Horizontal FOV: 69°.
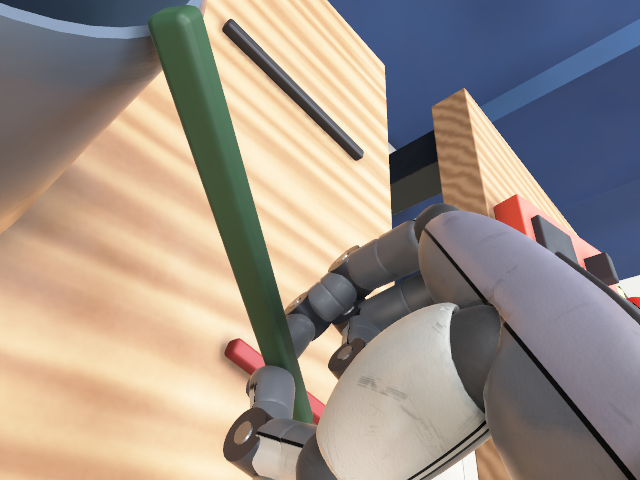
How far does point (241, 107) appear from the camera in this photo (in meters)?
0.269

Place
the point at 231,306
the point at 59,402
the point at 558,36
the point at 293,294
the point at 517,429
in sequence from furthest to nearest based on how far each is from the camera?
1. the point at 558,36
2. the point at 293,294
3. the point at 231,306
4. the point at 59,402
5. the point at 517,429

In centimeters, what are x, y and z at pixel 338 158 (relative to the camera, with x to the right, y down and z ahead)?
(1.3, -5.8, 33.2)

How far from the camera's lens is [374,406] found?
0.264 feet

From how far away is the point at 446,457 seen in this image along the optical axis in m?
0.079

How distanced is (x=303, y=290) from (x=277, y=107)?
121 millimetres

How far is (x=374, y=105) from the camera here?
415 mm

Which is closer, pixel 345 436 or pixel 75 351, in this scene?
pixel 345 436

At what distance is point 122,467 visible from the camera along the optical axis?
0.152 metres

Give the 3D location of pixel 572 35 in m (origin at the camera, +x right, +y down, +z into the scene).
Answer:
(0.665, -0.538, 1.233)

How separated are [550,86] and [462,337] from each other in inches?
92.46

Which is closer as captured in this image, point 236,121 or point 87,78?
point 87,78

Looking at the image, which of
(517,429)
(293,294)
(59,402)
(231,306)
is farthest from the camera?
(293,294)

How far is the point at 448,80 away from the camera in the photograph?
1.366m

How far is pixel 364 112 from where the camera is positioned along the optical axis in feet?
1.292

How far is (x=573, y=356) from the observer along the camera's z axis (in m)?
0.064

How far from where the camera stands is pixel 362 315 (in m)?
0.144

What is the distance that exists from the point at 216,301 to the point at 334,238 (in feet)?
0.349

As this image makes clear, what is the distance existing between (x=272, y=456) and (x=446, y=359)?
0.052 meters

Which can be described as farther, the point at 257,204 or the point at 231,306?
the point at 257,204

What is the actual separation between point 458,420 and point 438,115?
589mm

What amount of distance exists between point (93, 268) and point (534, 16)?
133.8 cm

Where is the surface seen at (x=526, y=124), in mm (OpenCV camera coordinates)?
(594, -332, 1348)
